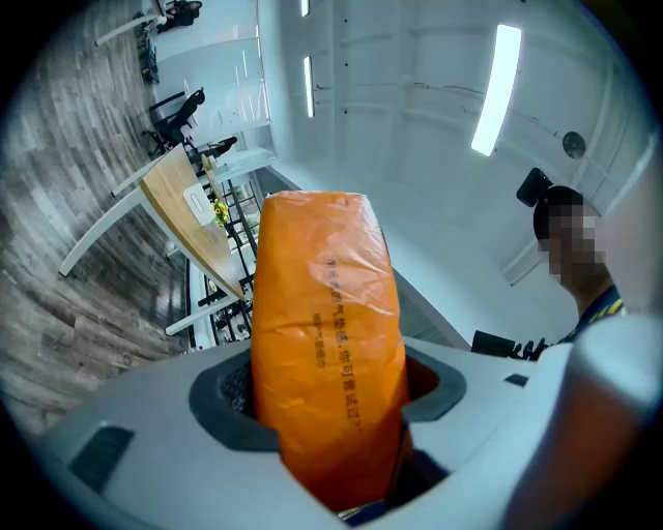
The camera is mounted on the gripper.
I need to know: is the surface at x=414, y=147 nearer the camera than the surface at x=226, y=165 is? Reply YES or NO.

YES.

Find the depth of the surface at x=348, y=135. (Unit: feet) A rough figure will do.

10 ft.

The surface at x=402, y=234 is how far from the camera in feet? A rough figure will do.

7 ft.

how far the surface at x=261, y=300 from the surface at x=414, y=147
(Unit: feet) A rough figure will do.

10 ft.

